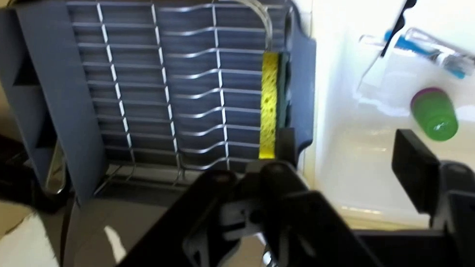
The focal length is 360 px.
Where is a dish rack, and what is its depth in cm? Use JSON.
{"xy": [129, 66], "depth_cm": 54.3}
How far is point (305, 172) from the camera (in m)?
0.661
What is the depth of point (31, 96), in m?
0.489
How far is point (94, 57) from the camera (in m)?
0.545
